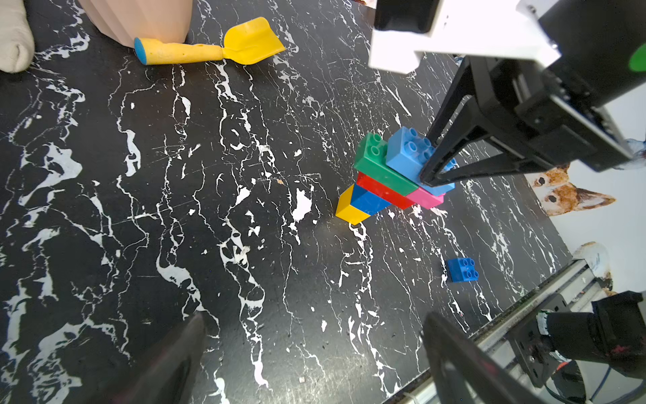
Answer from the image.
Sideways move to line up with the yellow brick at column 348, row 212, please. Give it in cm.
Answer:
right 4.2
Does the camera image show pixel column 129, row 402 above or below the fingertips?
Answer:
below
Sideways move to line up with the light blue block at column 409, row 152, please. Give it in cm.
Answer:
right 8.0
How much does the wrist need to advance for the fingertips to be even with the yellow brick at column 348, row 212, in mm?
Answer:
190
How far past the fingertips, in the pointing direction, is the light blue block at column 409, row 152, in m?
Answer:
0.126
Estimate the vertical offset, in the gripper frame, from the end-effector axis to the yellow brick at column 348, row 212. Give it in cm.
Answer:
down 6.1
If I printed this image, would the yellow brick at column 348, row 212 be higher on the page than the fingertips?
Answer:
yes
